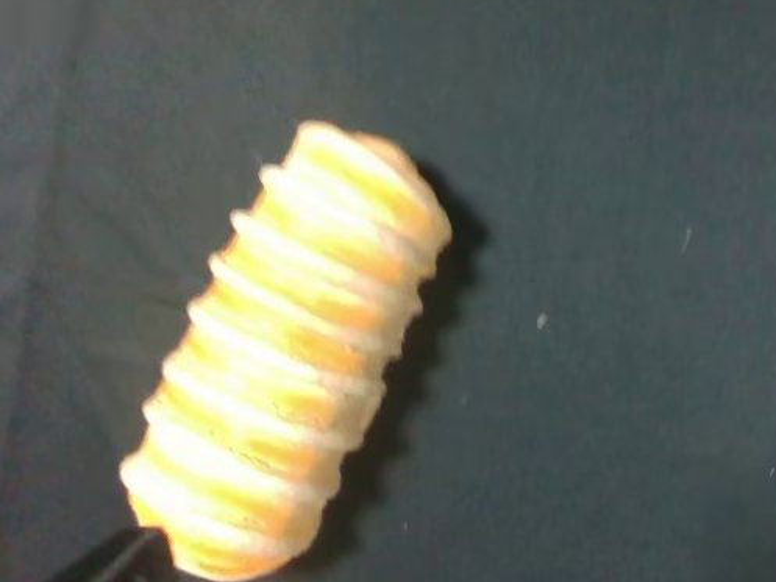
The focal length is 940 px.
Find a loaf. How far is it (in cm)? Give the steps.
Pixel: (289, 351)
Opposite edges: (187, 573), (380, 138)
Span in the image = √((380 − 187)² + (573 − 138)²) = 476 px
Real span ≈ 14.4 cm
Depth = focal length × real span / span in the image = 940 × 14.4 / 476 = 28.4 cm
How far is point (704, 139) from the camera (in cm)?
29.3
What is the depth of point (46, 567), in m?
0.305
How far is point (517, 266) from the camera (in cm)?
29.5
